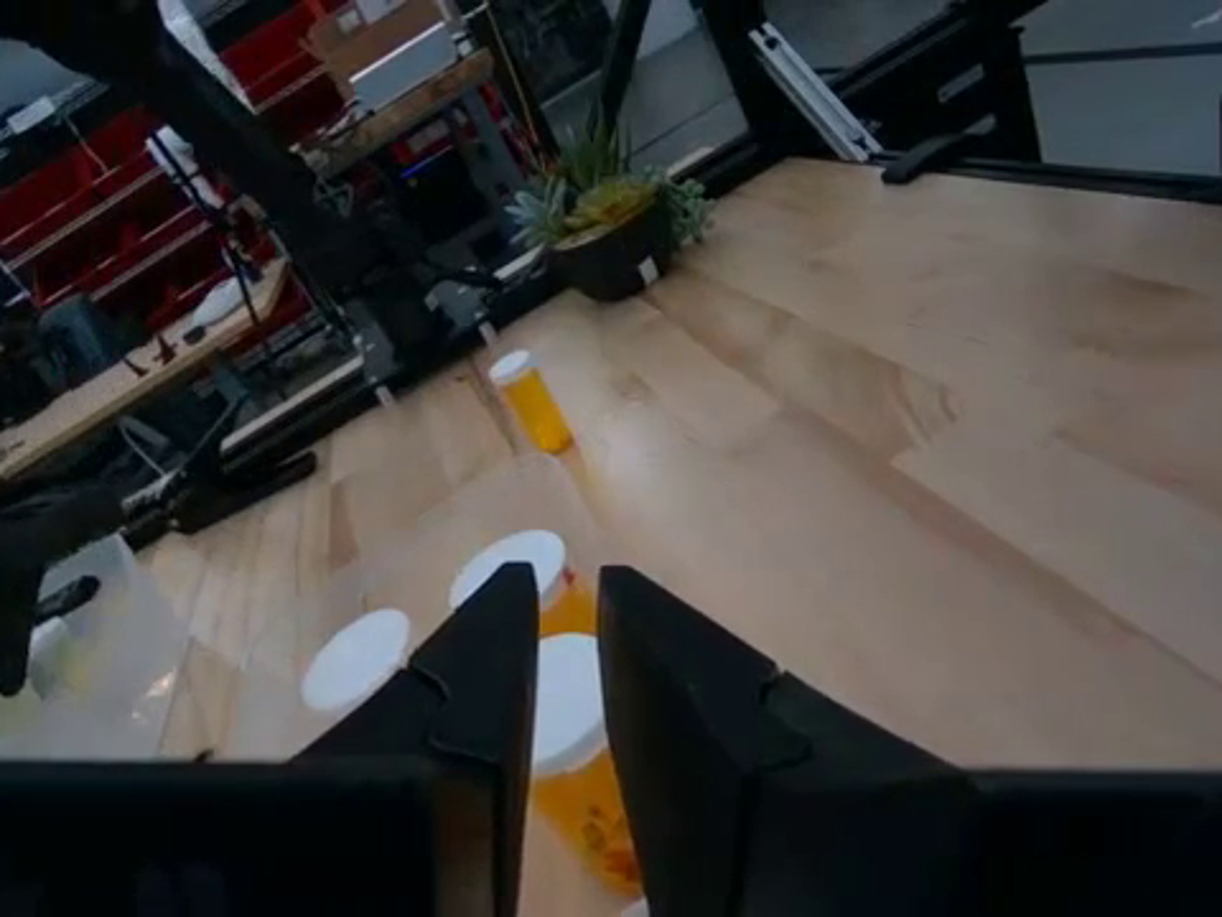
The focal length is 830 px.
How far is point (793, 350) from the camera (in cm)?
45.2
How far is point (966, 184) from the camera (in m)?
0.511
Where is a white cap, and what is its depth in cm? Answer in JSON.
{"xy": [355, 666], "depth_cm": 28.8}
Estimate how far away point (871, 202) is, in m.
0.559
